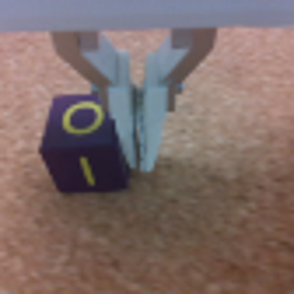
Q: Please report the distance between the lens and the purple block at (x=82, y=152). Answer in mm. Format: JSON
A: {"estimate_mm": 168}
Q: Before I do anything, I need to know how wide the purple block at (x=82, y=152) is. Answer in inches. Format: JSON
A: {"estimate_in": 1.3}
